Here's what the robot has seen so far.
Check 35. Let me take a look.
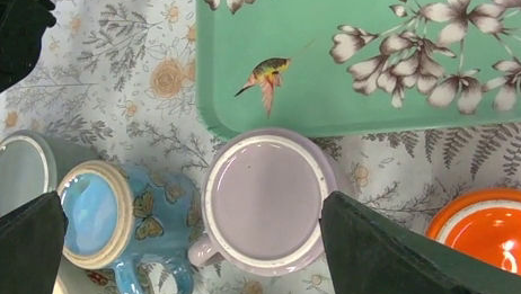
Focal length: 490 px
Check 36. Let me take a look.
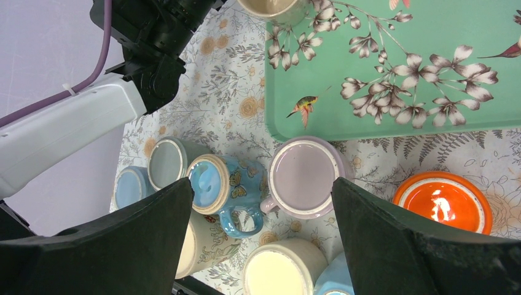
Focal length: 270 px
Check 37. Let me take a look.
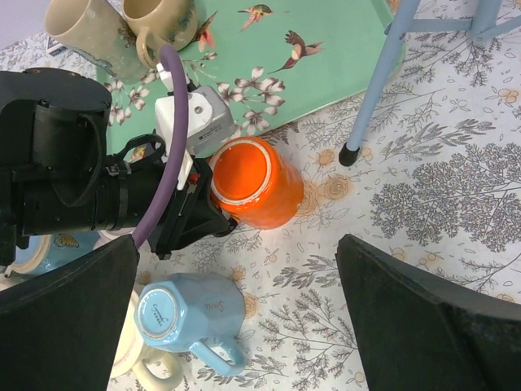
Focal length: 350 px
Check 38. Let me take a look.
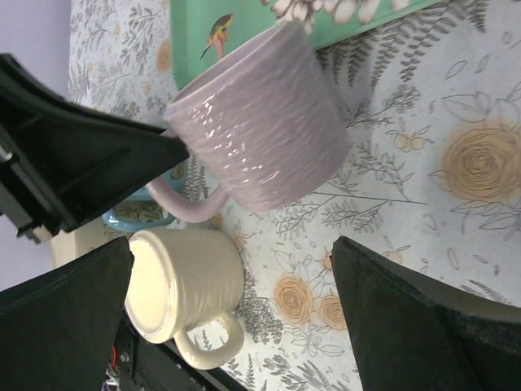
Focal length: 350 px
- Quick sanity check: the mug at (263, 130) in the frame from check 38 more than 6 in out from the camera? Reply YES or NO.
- YES
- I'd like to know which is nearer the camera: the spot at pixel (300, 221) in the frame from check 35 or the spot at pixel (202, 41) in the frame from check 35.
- It looks like the spot at pixel (300, 221) in the frame from check 35 is nearer.
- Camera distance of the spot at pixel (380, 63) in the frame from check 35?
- Its depth is about 15.9 in.
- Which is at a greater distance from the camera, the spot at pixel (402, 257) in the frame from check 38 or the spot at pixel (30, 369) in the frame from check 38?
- Looks like the spot at pixel (402, 257) in the frame from check 38.
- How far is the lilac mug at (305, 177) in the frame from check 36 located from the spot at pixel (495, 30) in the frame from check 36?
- The distance is about 11.1 in.
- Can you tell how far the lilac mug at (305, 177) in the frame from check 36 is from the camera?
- 12.9 in or so.
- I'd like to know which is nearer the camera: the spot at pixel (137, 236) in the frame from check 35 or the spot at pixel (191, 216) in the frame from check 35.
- Looks like the spot at pixel (137, 236) in the frame from check 35.
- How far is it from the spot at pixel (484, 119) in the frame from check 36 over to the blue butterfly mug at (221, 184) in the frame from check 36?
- The distance is about 12.8 in.
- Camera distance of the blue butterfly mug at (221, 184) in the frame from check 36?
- Estimated at 13.9 in.
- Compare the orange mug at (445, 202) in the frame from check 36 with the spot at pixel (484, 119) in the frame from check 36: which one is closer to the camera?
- That's the orange mug at (445, 202) in the frame from check 36.
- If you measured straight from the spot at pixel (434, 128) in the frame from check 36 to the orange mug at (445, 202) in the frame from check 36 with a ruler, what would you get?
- Looks like 4.6 in.
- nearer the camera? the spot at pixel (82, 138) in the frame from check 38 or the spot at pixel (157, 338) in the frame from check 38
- It looks like the spot at pixel (82, 138) in the frame from check 38 is nearer.
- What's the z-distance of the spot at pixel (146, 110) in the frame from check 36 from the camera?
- Estimated at 13.8 in.
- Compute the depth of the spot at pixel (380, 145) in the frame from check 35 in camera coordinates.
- Roughly 15.7 in.
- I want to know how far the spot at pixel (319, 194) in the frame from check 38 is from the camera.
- It's about 11.1 in away.
